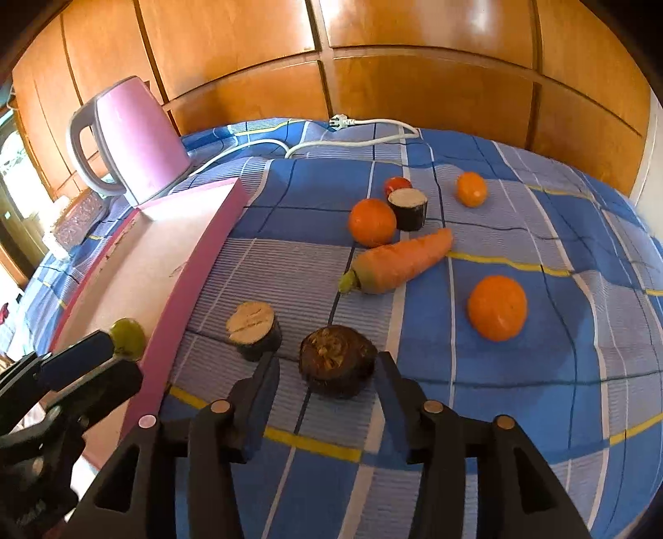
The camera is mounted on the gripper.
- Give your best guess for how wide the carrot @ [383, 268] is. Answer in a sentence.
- In reality, the carrot @ [383, 268] is 2.7 centimetres wide.
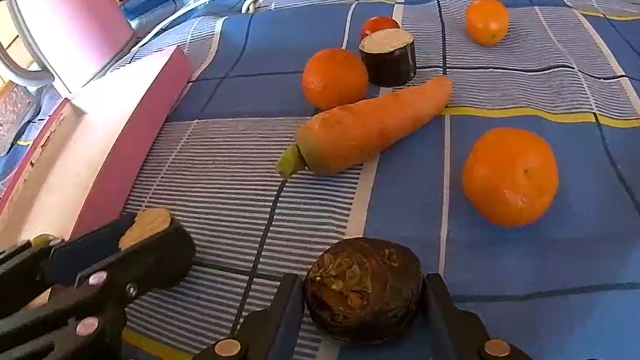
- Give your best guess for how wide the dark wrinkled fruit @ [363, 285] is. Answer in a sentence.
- In reality, the dark wrinkled fruit @ [363, 285] is 3.8 centimetres wide.
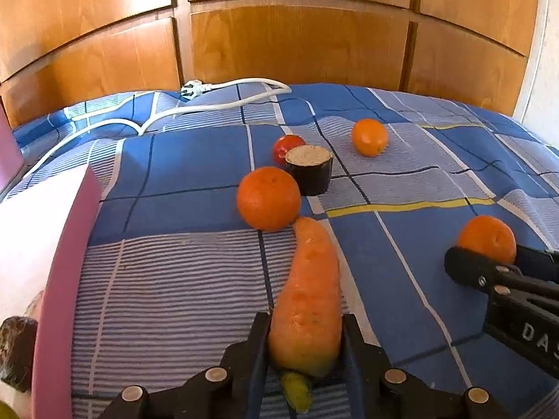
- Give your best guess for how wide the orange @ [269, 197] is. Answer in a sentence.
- In reality, the orange @ [269, 197] is 3.8 centimetres wide.
